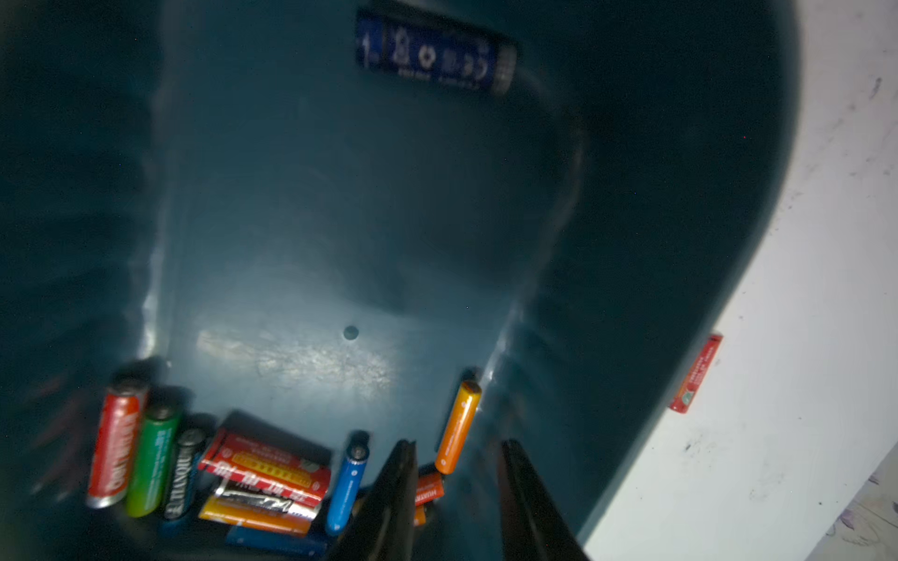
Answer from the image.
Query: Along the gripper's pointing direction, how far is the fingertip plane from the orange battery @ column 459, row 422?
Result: 1.5 inches
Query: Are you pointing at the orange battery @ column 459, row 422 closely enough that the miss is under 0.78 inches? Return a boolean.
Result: False
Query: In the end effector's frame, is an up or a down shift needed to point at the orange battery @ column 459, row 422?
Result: Down
